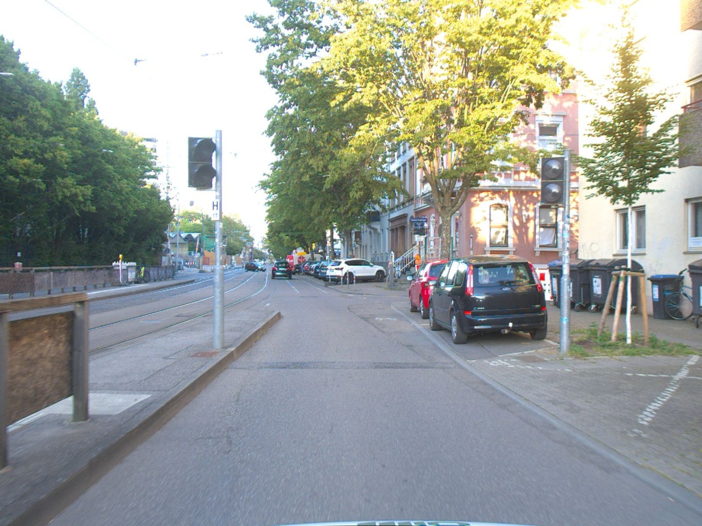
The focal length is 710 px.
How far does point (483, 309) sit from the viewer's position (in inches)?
499

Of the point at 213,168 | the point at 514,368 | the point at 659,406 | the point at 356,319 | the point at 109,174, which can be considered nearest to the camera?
the point at 659,406

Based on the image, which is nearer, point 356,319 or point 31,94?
point 356,319

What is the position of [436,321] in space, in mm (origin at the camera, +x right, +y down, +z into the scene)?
(1908, 1234, 15678)

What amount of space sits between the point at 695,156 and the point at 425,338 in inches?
260

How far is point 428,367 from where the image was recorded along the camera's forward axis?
33.9 ft

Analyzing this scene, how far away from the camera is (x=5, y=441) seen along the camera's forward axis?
461cm

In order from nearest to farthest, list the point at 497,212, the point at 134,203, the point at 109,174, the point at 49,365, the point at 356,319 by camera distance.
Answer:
the point at 49,365
the point at 356,319
the point at 497,212
the point at 109,174
the point at 134,203

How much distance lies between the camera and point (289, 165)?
49495 mm

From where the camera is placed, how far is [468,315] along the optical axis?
41.8 feet

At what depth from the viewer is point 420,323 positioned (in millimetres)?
17438

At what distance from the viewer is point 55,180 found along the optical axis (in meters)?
47.7

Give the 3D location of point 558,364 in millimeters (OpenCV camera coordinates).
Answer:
(3063, 1434, 10369)

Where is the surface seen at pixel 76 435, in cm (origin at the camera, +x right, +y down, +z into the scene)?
(-214, 129, 563)

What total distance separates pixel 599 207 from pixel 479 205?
13.1 metres

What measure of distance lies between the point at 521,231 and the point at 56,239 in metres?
39.3

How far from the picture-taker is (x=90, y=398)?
613cm

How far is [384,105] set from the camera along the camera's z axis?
24796 mm

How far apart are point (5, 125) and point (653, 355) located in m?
42.4

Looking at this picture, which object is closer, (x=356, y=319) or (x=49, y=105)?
(x=356, y=319)

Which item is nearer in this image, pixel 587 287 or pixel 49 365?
pixel 49 365

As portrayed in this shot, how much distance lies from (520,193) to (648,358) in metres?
24.9

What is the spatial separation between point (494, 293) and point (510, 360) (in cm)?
213
